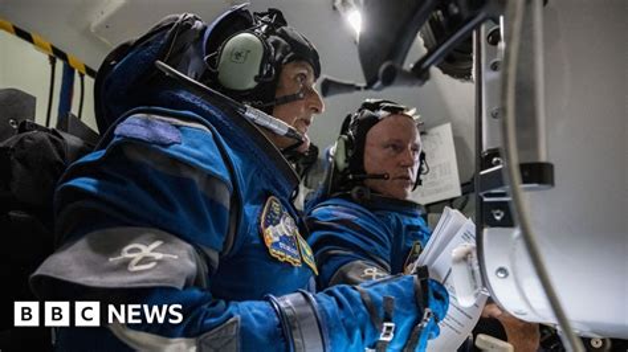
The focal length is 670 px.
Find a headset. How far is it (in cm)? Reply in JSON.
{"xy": [261, 60], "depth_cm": 111.6}
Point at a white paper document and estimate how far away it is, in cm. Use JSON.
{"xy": [439, 167], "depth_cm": 190.3}
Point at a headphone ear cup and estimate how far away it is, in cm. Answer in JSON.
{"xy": [241, 61], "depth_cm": 110.2}
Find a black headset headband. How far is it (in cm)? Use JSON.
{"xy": [358, 142], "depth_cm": 162.2}
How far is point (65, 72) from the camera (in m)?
1.618
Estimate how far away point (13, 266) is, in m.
0.966
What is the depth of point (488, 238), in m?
0.821
